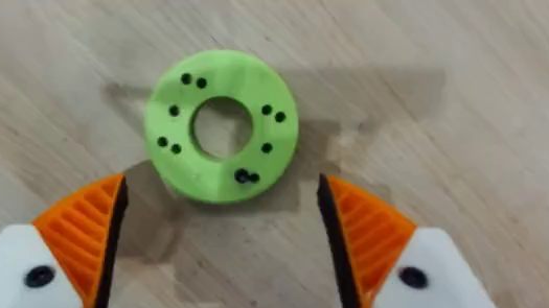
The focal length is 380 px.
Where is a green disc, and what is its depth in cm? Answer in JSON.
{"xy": [219, 73], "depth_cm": 22.1}
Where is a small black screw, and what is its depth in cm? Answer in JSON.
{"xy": [40, 277], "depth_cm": 13.9}
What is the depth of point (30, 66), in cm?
24.0
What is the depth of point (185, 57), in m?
0.239
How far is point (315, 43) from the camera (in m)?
0.238
